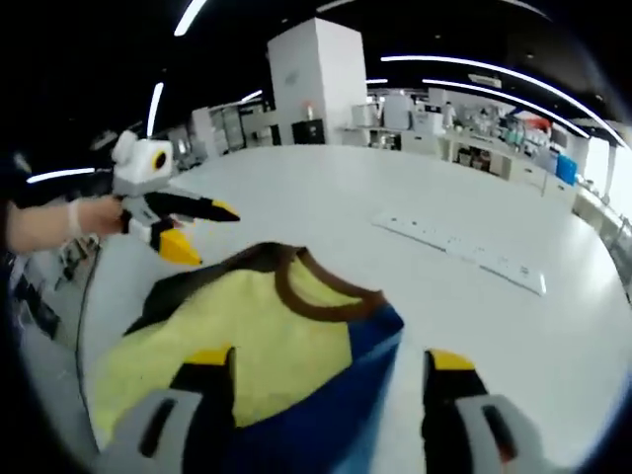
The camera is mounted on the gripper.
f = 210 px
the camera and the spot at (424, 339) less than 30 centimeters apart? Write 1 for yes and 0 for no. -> 1
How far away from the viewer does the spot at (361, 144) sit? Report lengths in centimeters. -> 273.8
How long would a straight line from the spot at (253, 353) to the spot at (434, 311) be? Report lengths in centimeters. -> 18.4
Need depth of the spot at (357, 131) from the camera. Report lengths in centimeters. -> 259.8
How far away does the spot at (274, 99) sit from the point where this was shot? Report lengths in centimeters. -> 241.0
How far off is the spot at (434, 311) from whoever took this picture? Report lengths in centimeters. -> 18.8
